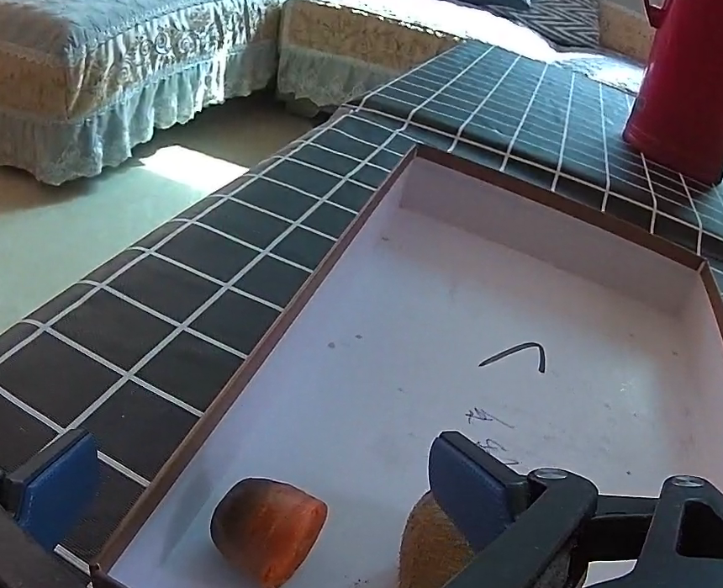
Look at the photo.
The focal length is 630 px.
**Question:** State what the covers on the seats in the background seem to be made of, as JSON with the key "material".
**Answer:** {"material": "fabric"}

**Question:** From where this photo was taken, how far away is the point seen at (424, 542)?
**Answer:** About 6.5 inches

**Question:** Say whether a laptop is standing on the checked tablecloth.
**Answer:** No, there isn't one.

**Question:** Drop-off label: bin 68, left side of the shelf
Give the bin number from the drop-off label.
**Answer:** Bin 68

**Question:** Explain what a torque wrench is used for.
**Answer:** A torque wrench is used to tighten a bolt or nut to a set amount of turning force.

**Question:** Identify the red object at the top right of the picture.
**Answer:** It is a tall red container that looks like a flask or jug with a handle.

